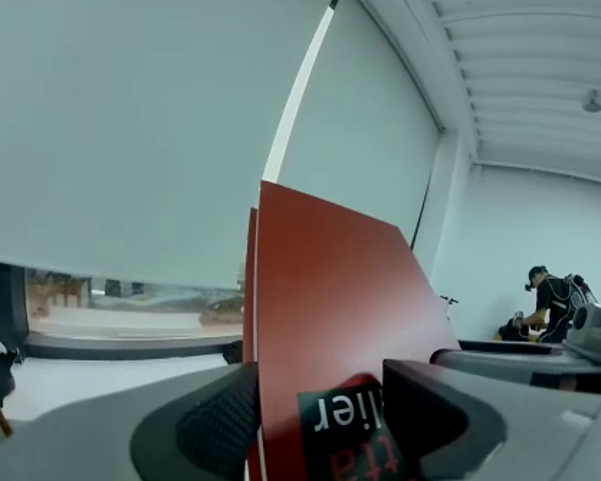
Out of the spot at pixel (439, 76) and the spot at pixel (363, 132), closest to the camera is the spot at pixel (363, 132).
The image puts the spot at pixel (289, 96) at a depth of 83.1 cm.
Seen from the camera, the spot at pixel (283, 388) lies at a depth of 7.7 cm.
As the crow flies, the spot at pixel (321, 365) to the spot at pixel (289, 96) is 99.3 cm.
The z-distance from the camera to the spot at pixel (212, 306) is 98.3 cm.
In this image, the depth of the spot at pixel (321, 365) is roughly 8.9 cm.
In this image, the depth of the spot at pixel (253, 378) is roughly 7.5 cm.
